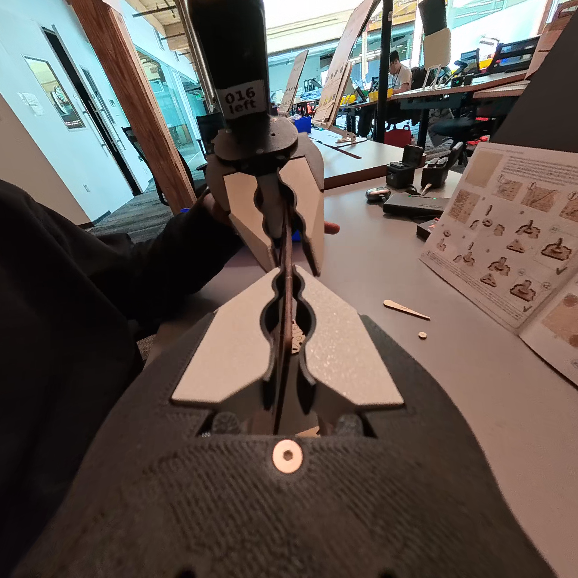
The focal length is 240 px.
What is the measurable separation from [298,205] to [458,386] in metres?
0.230

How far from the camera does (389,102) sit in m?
3.092

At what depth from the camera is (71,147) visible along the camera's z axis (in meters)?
3.472

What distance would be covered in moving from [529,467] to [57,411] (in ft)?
1.308

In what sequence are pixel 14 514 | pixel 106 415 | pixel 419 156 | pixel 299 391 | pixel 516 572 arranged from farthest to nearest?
1. pixel 419 156
2. pixel 106 415
3. pixel 14 514
4. pixel 299 391
5. pixel 516 572

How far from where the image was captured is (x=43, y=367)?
0.228 metres

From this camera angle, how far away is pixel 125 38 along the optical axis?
4.406 feet

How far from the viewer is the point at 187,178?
186.2 cm

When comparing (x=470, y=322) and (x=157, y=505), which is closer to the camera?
(x=157, y=505)

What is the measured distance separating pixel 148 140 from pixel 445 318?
1976 millimetres

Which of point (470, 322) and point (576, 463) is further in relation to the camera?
point (470, 322)

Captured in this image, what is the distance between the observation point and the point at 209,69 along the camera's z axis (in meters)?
0.168

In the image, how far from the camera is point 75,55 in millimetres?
3827

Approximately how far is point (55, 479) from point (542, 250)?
0.491 m

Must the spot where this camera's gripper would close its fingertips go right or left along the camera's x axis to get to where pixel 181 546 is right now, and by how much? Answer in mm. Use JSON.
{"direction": "left", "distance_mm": 17}

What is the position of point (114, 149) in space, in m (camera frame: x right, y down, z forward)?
(-3.160, -2.537, 4.400)

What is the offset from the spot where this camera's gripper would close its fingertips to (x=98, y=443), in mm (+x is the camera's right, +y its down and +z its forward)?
(-43, 50, -97)

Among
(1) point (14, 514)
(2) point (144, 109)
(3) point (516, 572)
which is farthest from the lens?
(2) point (144, 109)

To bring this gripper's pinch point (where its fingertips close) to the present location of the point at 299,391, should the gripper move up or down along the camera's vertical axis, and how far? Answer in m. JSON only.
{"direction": "down", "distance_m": 0.049}

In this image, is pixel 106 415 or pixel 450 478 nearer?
pixel 450 478

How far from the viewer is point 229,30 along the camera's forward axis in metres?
0.148

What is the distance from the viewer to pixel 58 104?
3420 millimetres

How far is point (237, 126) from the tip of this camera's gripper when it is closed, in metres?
0.150

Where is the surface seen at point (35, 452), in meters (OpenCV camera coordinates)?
(-0.207, 0.133, 0.198)

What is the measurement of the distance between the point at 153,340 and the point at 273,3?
23.558ft

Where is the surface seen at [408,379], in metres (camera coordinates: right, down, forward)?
(0.035, 0.026, 0.070)

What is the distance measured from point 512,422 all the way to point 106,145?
5.893 metres
